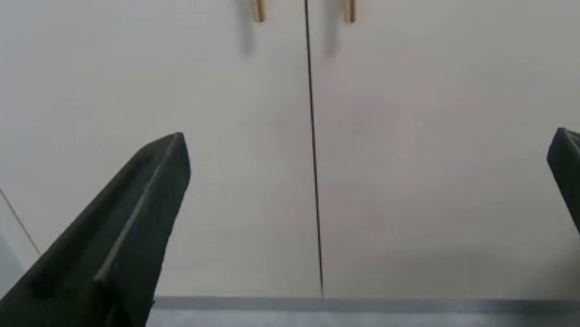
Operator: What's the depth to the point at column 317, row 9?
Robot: Roughly 44.4cm from the viewpoint.
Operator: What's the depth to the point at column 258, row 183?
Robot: Roughly 59.4cm from the viewpoint.
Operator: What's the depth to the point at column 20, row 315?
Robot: Roughly 7.5cm from the viewpoint.
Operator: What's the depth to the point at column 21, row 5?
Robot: Roughly 46.5cm from the viewpoint.
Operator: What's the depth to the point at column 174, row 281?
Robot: Roughly 74.1cm from the viewpoint.
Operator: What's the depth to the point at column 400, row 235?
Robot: Roughly 64.1cm from the viewpoint.
